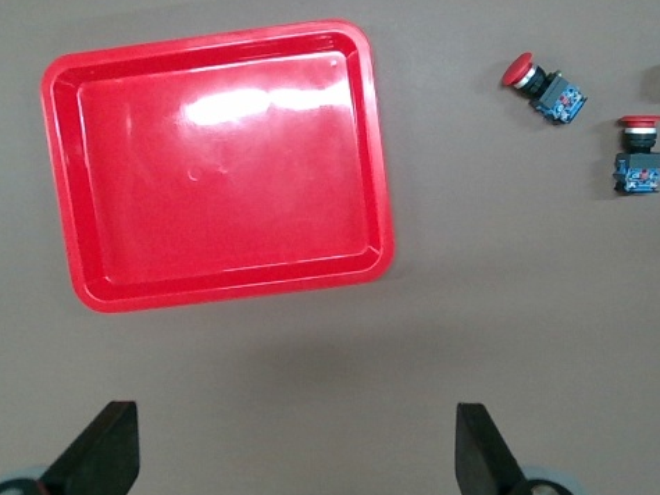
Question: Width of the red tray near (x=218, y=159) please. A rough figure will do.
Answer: 33 cm

